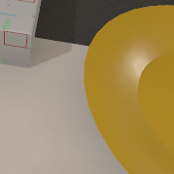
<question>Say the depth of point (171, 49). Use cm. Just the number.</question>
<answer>23</answer>
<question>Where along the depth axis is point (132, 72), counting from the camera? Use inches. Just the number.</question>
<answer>8</answer>
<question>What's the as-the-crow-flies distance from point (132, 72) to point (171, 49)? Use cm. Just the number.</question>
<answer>5</answer>
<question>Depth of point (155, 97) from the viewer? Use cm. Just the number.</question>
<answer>19</answer>
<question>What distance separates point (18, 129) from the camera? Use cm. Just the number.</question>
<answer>16</answer>
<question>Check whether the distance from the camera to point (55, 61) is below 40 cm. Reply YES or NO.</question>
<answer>YES</answer>
